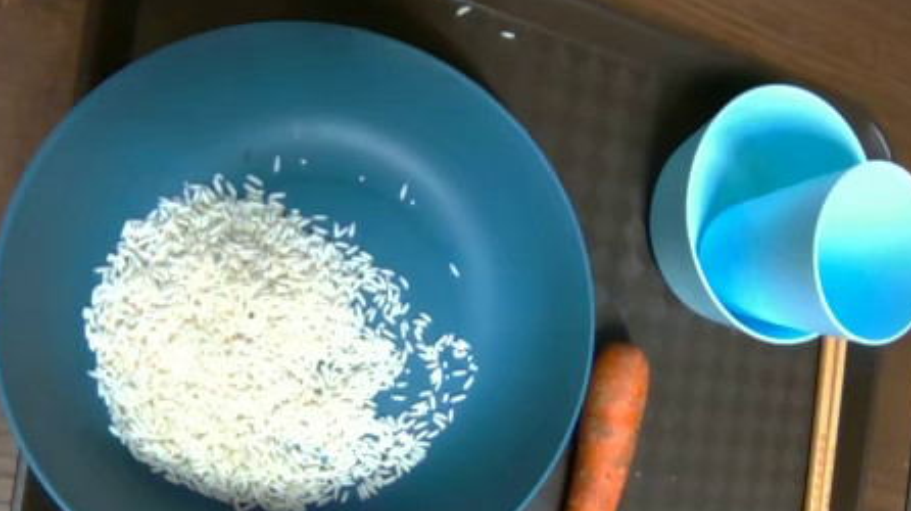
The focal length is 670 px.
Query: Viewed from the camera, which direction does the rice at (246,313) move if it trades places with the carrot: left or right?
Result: right
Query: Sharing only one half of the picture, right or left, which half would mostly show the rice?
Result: left
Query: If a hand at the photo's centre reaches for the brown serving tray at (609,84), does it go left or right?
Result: right
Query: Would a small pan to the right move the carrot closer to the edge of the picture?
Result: no
